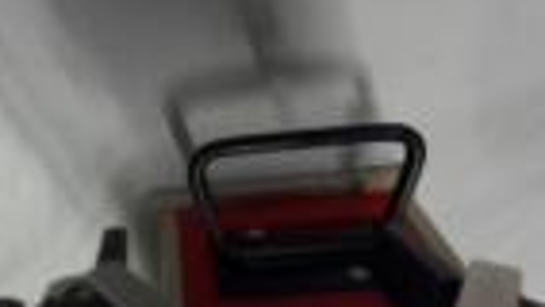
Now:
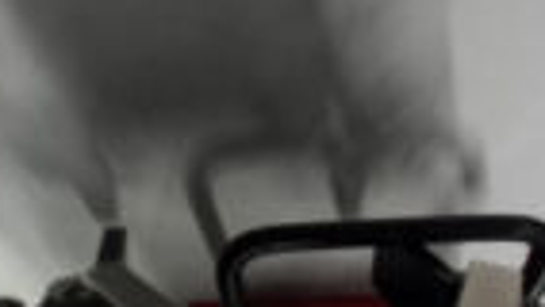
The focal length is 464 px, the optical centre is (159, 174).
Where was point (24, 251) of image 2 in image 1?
out of view
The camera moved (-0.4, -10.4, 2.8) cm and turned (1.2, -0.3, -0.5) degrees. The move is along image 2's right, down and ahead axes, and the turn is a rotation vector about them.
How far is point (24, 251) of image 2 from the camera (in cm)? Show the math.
Same point in image 1: out of view, so can't triangulate
Estimated depth ≈ 17.8 cm
